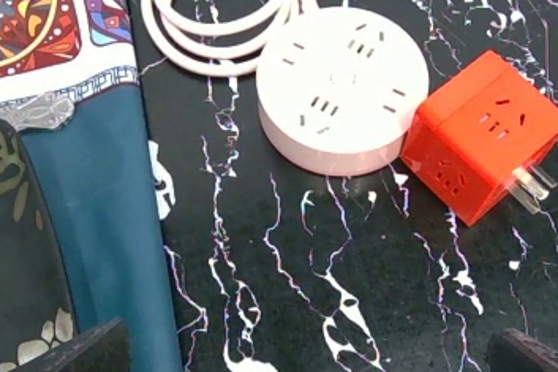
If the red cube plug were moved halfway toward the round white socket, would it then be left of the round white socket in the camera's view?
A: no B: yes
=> A
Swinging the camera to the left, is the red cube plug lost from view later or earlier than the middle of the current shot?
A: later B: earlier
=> B
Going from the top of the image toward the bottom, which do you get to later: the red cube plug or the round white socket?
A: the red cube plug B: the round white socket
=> A
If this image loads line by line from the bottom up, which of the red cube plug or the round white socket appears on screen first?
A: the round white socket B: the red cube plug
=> B
